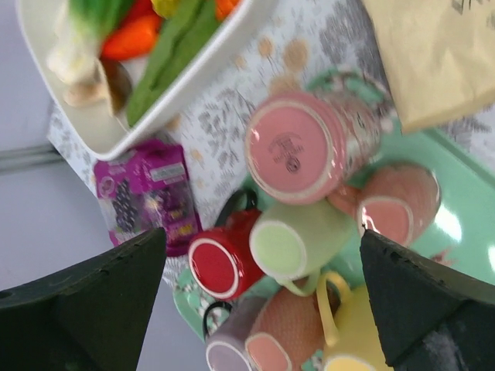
Question: If the pink ghost-patterned cup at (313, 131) were shoved straight toward the pink mug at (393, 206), which way would it slide in the camera's view, left or right?
Answer: right

Question: A caption banner slides in from one edge of the photo. From which edge, top or bottom, must it come to cover the pink ghost-patterned cup before the pink mug?
Answer: top

Question: To give the pink mug more sideways clearance from the pink ghost-patterned cup, which way should the pink mug be slid in the image, left or right?
Answer: right

